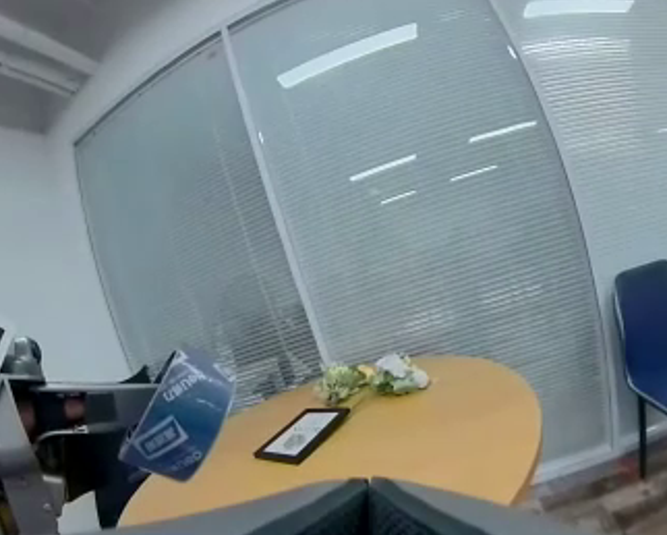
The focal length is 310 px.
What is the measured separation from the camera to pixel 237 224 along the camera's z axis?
1.32 m

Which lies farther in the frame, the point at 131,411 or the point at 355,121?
the point at 355,121

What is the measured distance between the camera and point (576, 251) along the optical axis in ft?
3.17

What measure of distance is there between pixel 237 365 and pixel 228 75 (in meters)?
1.30

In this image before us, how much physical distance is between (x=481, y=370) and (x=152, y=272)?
1.48 m

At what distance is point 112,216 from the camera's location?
1.51 m

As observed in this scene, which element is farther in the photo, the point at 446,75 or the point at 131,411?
the point at 446,75

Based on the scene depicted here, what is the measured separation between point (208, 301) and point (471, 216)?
114.4 cm

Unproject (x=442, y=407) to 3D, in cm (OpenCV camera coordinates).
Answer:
(23.1, 29.4, 59.2)

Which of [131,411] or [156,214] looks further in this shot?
[156,214]

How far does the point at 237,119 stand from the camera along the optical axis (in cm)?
131.6

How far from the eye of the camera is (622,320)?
0.81 m

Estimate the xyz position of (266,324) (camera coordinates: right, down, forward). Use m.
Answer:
(-0.285, 0.233, 1.286)

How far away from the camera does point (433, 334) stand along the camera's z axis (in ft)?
3.62

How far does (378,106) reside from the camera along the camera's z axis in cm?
115.8

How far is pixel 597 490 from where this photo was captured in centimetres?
77.4

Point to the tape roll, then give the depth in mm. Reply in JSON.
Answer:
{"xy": [177, 415], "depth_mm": 172}

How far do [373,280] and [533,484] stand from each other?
113.0 cm
